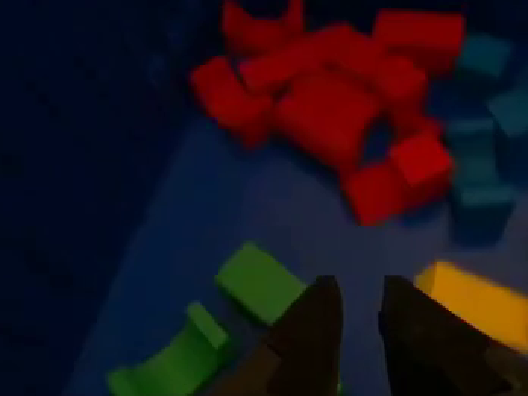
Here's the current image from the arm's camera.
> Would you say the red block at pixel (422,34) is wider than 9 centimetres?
no
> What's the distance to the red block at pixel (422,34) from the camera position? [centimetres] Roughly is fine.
34 centimetres
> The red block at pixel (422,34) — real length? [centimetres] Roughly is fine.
6 centimetres
